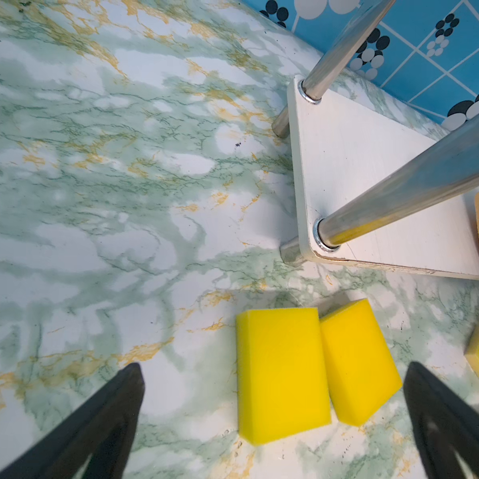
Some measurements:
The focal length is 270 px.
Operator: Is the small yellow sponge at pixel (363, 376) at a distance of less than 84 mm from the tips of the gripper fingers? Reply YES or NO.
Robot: NO
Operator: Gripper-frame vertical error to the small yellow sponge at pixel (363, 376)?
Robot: down 147 mm
